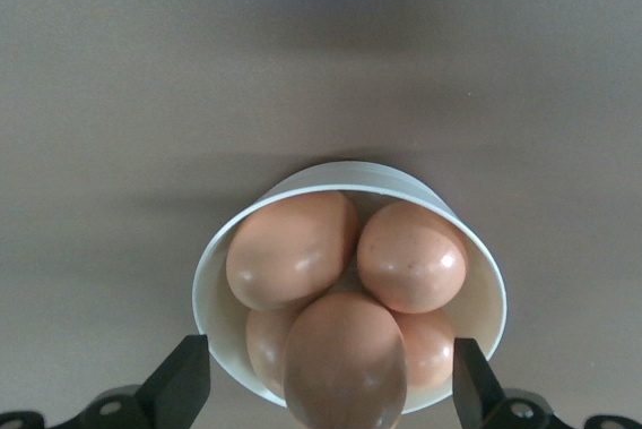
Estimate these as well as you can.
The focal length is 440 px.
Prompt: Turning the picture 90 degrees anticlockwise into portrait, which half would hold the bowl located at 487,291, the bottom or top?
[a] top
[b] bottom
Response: [a] top

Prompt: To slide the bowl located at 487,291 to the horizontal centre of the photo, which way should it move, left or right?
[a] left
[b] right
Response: [a] left

